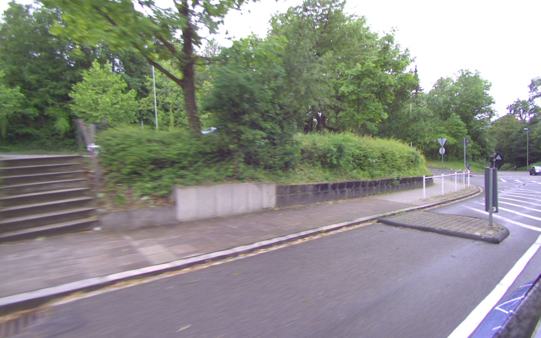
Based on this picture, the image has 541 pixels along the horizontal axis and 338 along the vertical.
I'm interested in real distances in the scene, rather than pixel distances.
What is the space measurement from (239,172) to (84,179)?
3705 mm

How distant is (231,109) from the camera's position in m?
7.43

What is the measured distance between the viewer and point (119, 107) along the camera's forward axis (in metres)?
34.6

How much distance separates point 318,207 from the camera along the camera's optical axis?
8713 millimetres

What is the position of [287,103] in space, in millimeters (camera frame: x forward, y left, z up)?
(10044, -582, 2156)

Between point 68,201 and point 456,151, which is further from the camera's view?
point 456,151

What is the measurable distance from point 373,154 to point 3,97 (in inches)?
1415

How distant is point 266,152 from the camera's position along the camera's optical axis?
9.51 m

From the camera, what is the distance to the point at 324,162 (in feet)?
38.2

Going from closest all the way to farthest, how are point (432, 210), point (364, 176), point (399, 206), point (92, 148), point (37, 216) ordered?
point (37, 216), point (92, 148), point (432, 210), point (399, 206), point (364, 176)

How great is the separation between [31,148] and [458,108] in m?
67.0

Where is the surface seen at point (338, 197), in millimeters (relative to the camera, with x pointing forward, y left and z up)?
(10524, -2433, -972)

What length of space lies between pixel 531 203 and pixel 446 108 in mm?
43445

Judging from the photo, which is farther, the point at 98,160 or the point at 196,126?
the point at 196,126

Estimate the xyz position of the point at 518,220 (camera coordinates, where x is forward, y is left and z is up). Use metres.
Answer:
(7.76, -6.46, -1.30)

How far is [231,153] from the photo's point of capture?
846cm

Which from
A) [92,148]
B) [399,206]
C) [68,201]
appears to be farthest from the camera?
[399,206]

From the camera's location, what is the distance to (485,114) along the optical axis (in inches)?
1959

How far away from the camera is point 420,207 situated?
9.65m

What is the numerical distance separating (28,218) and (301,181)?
6852mm

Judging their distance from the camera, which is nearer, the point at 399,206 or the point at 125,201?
the point at 125,201

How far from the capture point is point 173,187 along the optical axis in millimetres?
6773

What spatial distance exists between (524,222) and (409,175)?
24.3ft
